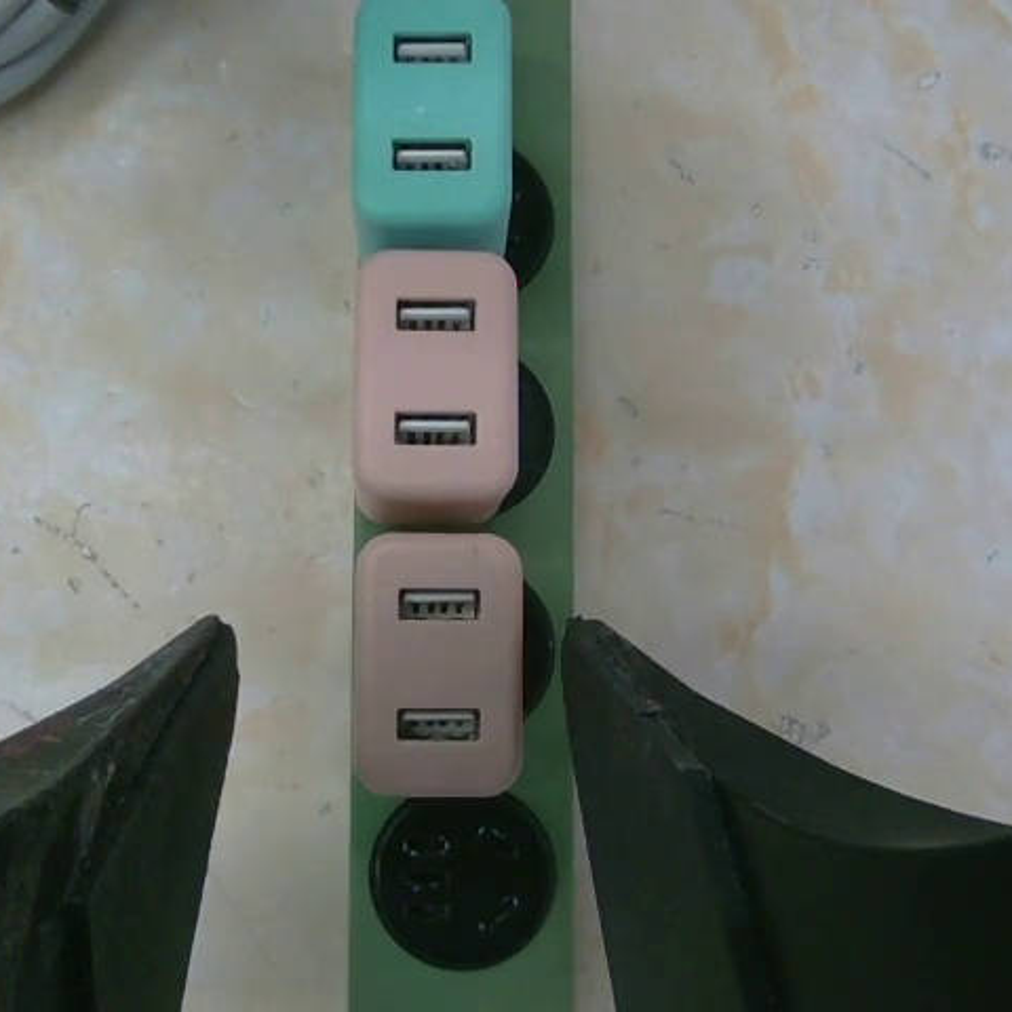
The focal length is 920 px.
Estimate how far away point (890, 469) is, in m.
0.221
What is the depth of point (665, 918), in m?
0.089
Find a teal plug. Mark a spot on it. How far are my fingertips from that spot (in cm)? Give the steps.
Where the fingertips would meet: at (404, 638), depth ≈ 14.9 cm
Teal plug: at (431, 47), depth ≈ 14.5 cm
Forward = object depth - fingertip depth = 14.5 - 14.9 = -0.4 cm
Right of the fingertips ≈ 0.4 cm
Down from the fingertips ≈ -9.5 cm
Distance = √(forward² + right² + down²) = √((-0.4)² + 0.4² + (-9.5)²) = 9.5 cm
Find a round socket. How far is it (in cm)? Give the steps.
Pixel: (462, 873)
Edges: (372, 889), (555, 877)
Size in pixels = √((555 - 372)² + (889 - 877)²) = 183 px
True size ≈ 3.5 cm
Distance from the camera = focal length · true size / size in pixels = 920 · 3.5 / 183 = 17.6 cm
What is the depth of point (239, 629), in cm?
21.3
